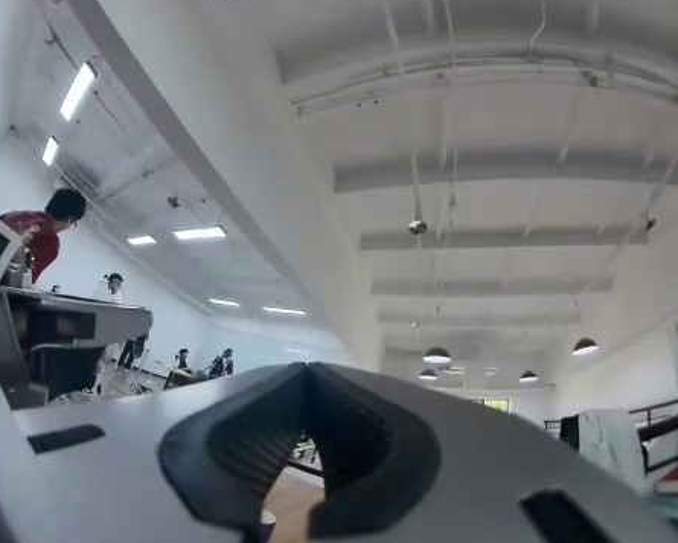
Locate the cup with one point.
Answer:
(265,528)

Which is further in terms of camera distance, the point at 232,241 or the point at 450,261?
the point at 232,241

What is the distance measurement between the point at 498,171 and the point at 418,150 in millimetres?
1003

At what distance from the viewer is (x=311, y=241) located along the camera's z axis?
2.497 meters

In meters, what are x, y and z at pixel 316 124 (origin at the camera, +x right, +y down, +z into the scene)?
(-0.217, -1.633, 2.256)

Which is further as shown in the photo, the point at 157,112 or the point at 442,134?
the point at 442,134

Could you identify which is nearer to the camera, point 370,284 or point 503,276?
point 503,276

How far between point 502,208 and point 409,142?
1727mm

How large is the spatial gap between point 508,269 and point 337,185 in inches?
141.31

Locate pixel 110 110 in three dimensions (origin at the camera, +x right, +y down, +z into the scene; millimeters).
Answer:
(-3404, -2432, 1964)

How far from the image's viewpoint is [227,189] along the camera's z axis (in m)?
1.316

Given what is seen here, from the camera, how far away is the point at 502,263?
388.1 centimetres

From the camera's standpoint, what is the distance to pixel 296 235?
2160 mm

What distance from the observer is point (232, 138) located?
126.7cm

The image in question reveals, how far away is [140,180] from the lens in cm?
329.6

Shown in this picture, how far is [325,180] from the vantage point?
2.802m

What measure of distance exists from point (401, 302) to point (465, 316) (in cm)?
177.5

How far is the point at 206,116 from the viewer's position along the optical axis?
1.046 metres
